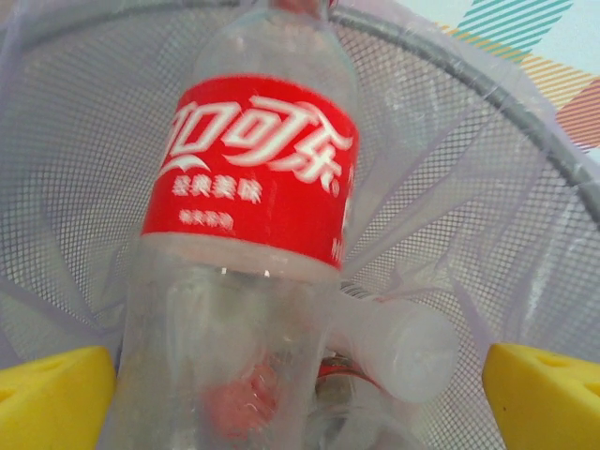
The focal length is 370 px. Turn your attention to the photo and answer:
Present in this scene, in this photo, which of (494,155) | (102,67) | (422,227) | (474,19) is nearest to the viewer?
(102,67)

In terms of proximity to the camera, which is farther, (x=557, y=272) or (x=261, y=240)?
(x=557, y=272)

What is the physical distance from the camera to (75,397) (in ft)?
0.257

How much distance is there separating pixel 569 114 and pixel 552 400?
1.689ft

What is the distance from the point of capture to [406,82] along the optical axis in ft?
0.575

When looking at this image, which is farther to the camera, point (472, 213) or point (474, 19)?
point (474, 19)

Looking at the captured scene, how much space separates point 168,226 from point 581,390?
3.76 inches

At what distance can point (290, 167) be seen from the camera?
0.101 metres

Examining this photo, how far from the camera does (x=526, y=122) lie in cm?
16.2

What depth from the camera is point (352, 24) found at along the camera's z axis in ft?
0.531

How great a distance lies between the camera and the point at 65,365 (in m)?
0.078

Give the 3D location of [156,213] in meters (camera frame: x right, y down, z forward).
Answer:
(-0.038, -0.004, 0.101)

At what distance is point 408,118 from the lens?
0.187 meters

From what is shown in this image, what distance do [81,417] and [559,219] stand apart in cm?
18.4

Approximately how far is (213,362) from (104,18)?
132mm

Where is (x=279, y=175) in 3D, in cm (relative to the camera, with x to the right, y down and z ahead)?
(-0.4, -1.4, 9.9)

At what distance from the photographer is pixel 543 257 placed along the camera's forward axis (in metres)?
0.162

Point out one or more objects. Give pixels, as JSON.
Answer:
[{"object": "white-capped bottle", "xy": [403, 349]}]
